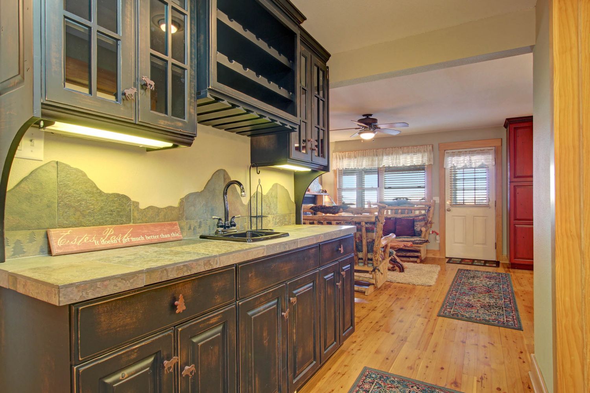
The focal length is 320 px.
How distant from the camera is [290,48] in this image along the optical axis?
226 centimetres

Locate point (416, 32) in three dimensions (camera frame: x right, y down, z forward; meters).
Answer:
(0.96, -1.29, 2.53)

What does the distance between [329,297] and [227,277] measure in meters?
1.06

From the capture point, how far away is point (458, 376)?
85.7 inches

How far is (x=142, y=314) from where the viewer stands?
3.34 ft

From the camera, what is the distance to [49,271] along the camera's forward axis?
3.22 feet

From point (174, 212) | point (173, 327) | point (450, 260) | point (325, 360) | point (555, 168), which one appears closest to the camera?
point (173, 327)

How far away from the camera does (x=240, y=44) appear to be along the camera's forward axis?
202 centimetres

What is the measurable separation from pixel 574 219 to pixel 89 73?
198 centimetres

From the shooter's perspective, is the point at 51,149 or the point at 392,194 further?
the point at 392,194

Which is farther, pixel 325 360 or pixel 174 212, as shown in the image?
pixel 325 360

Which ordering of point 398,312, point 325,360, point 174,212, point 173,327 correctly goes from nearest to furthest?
point 173,327
point 174,212
point 325,360
point 398,312

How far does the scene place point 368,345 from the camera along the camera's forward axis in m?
2.62

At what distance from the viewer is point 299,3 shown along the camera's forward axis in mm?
2133

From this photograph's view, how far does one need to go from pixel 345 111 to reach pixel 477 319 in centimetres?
328

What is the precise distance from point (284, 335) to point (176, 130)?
1.18 meters

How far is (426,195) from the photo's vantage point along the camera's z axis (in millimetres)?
6605

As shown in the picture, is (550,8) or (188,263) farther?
(550,8)

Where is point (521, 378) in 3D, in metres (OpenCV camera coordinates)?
(1.52, 1.22, 2.16)

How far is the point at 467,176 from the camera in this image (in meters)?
6.26

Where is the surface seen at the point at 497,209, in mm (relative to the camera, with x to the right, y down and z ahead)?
(3782, 243, 6004)

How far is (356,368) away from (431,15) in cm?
255

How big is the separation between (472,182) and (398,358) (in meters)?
4.87
